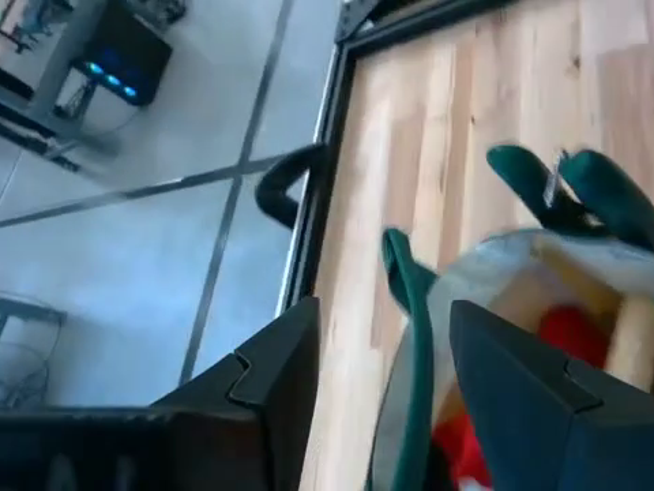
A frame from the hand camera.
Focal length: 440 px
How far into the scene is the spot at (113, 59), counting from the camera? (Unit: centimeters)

I'd estimate 284.3 centimeters.

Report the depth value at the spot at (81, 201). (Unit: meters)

3.155 meters, roughly.

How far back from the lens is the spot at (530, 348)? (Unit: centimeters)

The camera is 7.6 centimeters from the spot at (530, 348).

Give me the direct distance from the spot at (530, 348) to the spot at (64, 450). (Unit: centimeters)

The distance is about 7.0 centimeters.

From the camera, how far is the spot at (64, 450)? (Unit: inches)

I'd say 1.4 inches.

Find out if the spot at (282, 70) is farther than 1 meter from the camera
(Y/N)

Y

